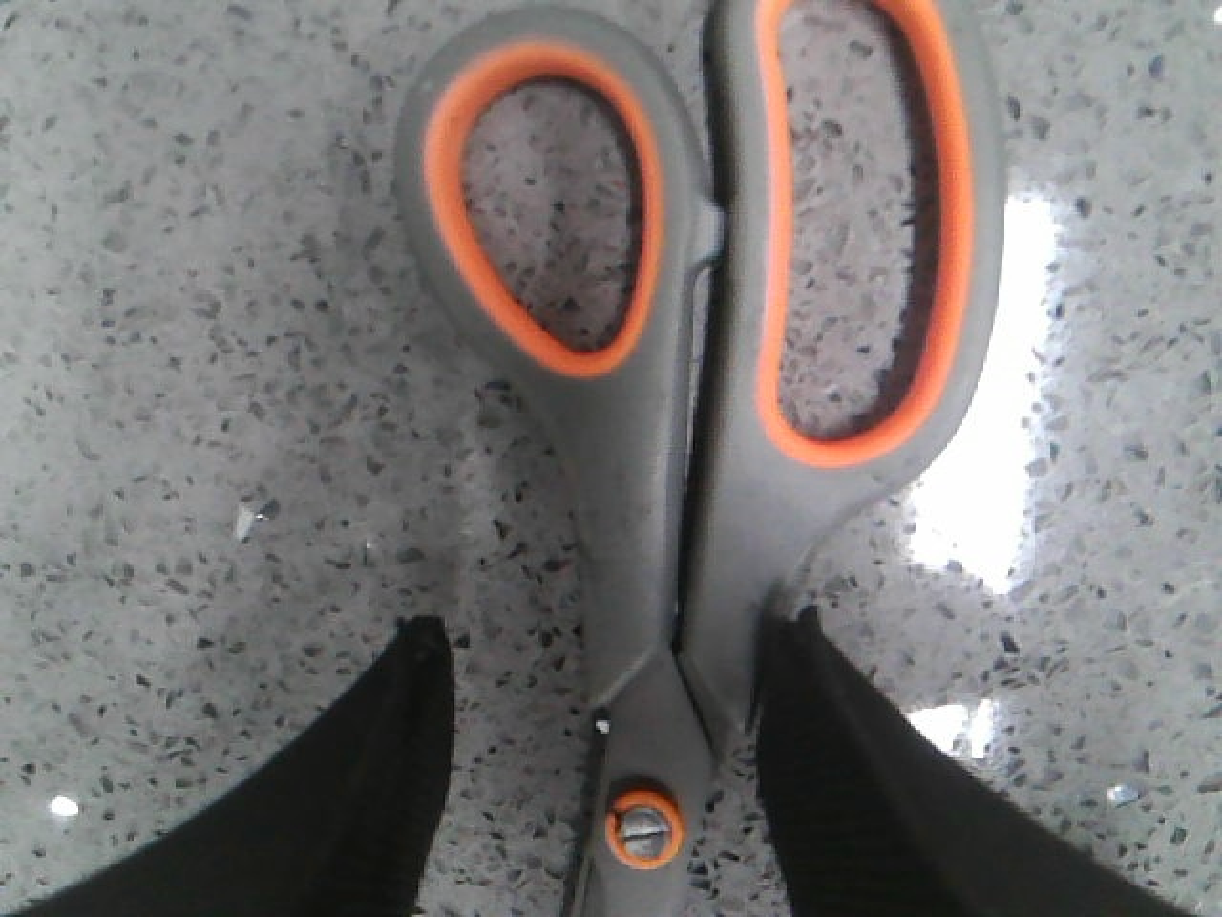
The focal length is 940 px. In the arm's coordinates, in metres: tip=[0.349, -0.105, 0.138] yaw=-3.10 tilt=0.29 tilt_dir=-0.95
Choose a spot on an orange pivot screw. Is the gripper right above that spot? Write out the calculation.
Orange pivot screw: pixel (646, 828)
Spot straight below the gripper: (621, 653)
Gap right in the image ≈ 0.005 m
Gap up in the image ≈ -0.024 m
Image right, in the arm's axes = (cos(yaw), sin(yaw)) = (cos(-3.10), sin(-3.10)) = (-0.999, -0.042)
Image up, in the arm's axes = (-sin(yaw), cos(yaw)) = (0.042, -0.999)
Move = gap right · image right + gap up · image up = 0.005 · (-0.999, -0.042) + (-0.024) · (0.042, -0.999) = (-0.006, 0.024) m
New position = tip + move = (0.349, -0.105) + (-0.006, 0.024) = (0.343, -0.081) m
Distance to move = √((-0.006)² + 0.024²) = 0.025 m
Lined up (within 0.02 m)? 0.025 ≥ 0.02, so no
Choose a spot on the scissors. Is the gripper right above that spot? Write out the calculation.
Scissors: pixel (634, 459)
Spot straight below the gripper: (621, 653)
Gap right in the image ≈ 0.000 m
Gap up in the image ≈ 0.026 m
Image right, in the arm's axes = (cos(yaw), sin(yaw)) = (cos(-3.10), sin(-3.10)) = (-0.999, -0.042)
Image up, in the arm's axes = (-sin(yaw), cos(yaw)) = (0.042, -0.999)
Move = gap right · image right + gap up · image up = 0.000 · (-0.999, -0.042) + 0.026 · (0.042, -0.999) = (0.001, -0.026) m
New position = tip + move = (0.349, -0.105) + (0.001, -0.026) = (0.350, -0.131) m
Distance to move = √(0.001² + (-0.026)²) = 0.026 m
Lined up (within 0.02 m)? 0.026 ≥ 0.02, so no
